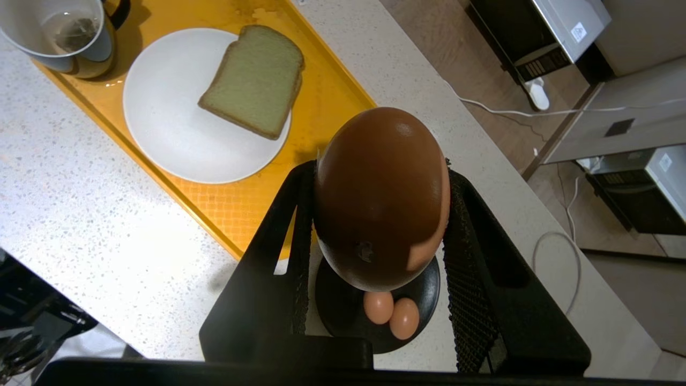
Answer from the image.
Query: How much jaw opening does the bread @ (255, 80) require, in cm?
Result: 9.9 cm
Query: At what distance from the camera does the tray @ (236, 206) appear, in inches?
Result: 17.9 in
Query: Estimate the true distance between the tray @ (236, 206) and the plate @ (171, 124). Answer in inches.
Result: 5.1 in
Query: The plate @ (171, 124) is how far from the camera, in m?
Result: 0.436 m
